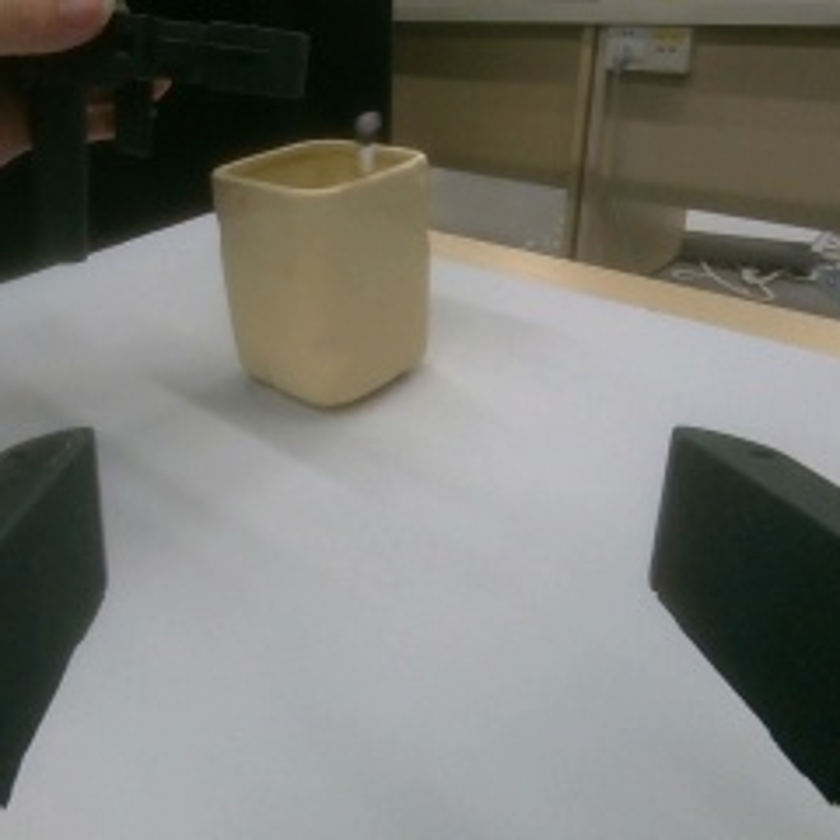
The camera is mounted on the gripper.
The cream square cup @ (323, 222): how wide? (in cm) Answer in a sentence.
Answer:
To grasp the cream square cup @ (323, 222), the gripper must open about 9.9 cm.
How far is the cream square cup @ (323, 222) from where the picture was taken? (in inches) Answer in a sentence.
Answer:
From where the picture was taken, the cream square cup @ (323, 222) is about 12.8 in away.
